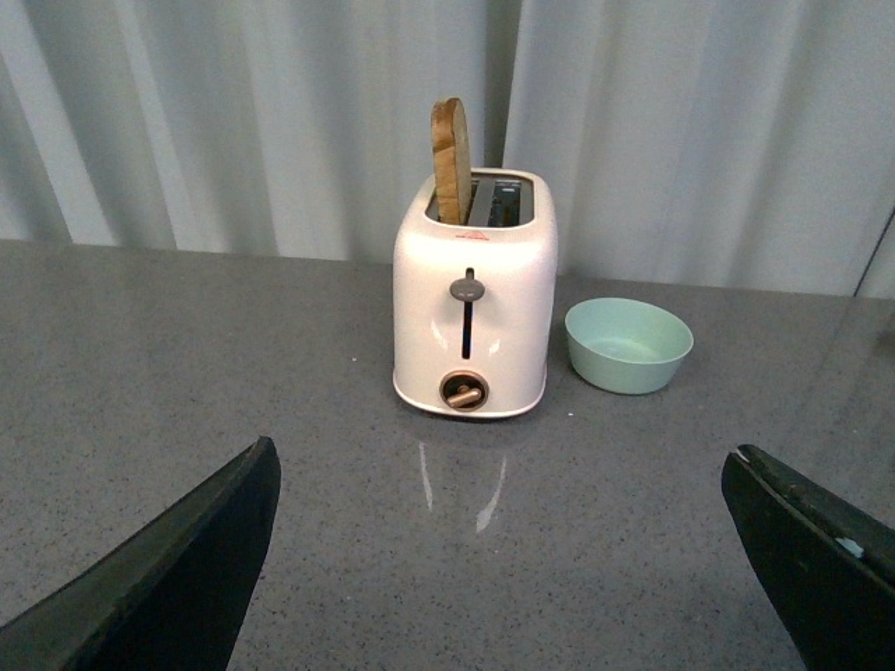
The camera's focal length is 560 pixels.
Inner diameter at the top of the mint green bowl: 12 cm
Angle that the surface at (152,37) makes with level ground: 87 degrees
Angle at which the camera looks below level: 30 degrees
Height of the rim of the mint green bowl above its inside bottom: 4 cm
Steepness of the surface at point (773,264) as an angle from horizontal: 86 degrees
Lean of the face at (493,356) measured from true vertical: 1 degree
